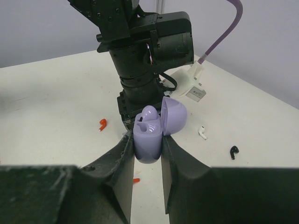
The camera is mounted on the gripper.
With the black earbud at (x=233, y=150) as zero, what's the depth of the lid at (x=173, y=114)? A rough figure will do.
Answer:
-0.26 m
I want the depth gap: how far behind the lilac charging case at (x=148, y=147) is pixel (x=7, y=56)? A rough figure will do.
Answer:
0.52 m
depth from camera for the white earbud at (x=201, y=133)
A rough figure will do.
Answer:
0.41 m
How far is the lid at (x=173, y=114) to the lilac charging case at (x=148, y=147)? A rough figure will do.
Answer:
0.03 m
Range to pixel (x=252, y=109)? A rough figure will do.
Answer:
0.51 m
